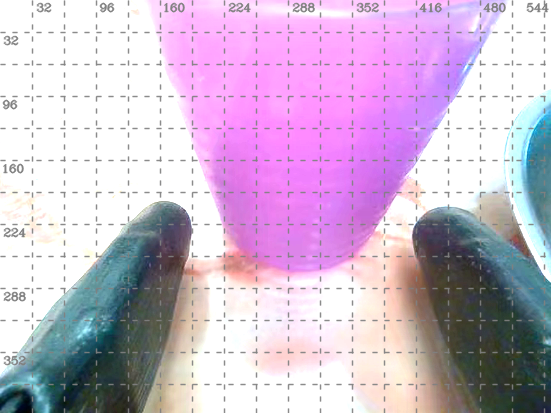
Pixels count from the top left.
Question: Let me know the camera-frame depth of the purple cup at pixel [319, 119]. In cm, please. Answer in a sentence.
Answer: The depth of the purple cup at pixel [319, 119] is 6.4 centimeters.

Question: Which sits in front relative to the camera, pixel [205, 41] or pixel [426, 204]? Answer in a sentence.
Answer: In this photo, of pixel [205, 41] and pixel [426, 204], the one closer to the camera is pixel [205, 41].

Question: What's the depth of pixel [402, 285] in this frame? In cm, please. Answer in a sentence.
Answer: From where the picture was taken, pixel [402, 285] is about 10.9 centimeters away.

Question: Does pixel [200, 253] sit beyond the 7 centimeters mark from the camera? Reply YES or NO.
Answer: YES

